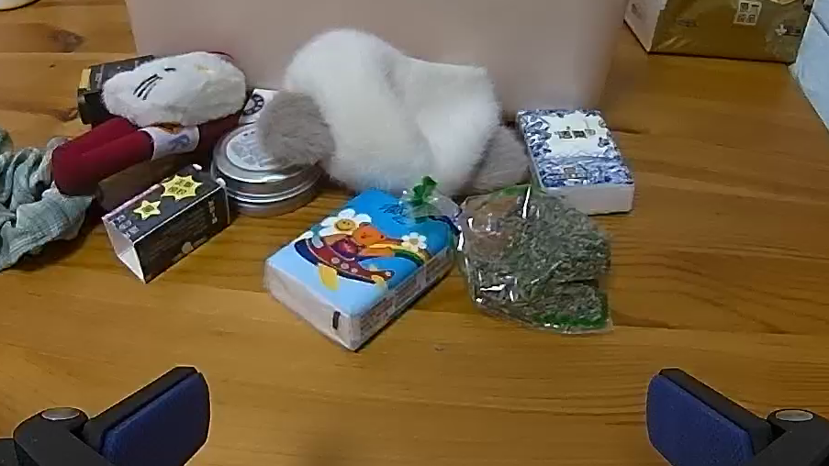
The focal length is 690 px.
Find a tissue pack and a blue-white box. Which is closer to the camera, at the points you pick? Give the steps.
Tissue pack: pixel (366, 264), depth ≈ 25.9 cm
Blue-white box: pixel (577, 149), depth ≈ 32.7 cm
Comparison: 25.9 < 32.7
Closer: tissue pack
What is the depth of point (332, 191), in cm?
32.2
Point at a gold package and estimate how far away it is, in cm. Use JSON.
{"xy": [720, 3], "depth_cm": 43.5}
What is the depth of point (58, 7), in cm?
47.8
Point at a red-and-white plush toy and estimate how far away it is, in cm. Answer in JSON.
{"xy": [160, 113], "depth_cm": 29.4}
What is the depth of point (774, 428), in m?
0.09
